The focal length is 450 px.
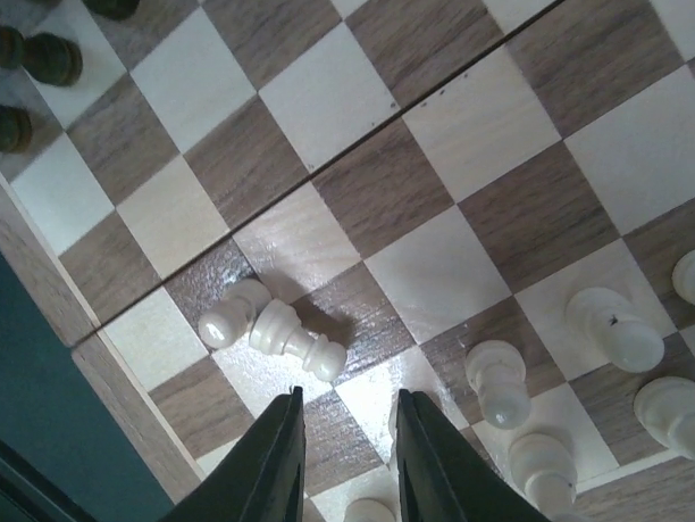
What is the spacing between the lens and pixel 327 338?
5.07 inches

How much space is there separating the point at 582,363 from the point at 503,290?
0.098ft

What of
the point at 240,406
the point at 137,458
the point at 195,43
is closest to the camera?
the point at 195,43

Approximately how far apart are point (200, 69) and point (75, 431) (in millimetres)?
171

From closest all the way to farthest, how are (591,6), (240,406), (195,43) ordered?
(591,6), (195,43), (240,406)

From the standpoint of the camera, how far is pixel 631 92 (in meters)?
0.108

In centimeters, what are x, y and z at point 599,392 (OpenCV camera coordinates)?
(7.0, 3.7, 12.5)

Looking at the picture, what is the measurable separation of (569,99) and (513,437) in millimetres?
95

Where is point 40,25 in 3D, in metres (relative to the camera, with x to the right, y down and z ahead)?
(-0.097, -0.074, 0.136)

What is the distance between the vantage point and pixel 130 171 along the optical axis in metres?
0.139

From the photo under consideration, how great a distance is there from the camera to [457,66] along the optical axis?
0.375 ft

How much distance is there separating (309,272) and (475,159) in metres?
0.057

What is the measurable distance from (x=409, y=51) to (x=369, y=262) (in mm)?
57

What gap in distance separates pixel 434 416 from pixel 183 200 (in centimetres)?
10.1

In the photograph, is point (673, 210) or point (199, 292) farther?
point (199, 292)

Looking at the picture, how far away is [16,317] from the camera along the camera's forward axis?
19.2 cm

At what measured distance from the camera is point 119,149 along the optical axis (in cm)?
13.8

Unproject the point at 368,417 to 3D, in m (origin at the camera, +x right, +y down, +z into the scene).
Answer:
(0.007, 0.049, 0.140)

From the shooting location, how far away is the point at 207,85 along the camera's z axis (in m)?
0.129

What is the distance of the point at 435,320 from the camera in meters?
0.129

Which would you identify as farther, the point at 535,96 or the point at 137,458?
the point at 137,458

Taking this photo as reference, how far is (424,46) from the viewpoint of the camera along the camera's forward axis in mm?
115

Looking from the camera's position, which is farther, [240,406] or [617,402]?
[240,406]
